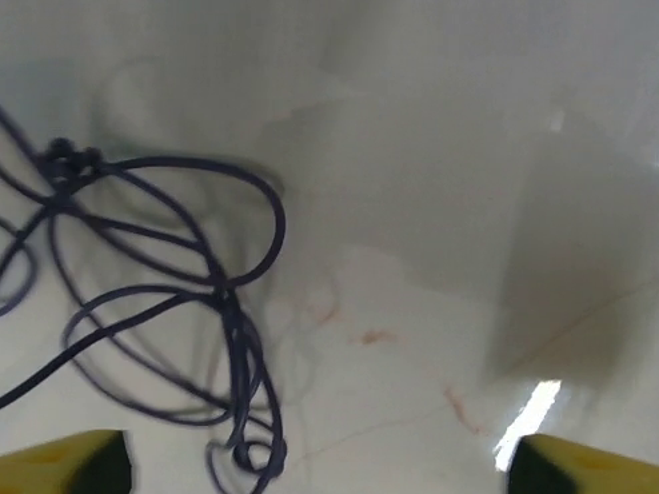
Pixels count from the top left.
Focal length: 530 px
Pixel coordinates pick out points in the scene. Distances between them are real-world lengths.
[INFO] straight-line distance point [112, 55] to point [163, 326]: 5.6 cm
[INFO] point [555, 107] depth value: 8.0 cm
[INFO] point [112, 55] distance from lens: 9.1 cm
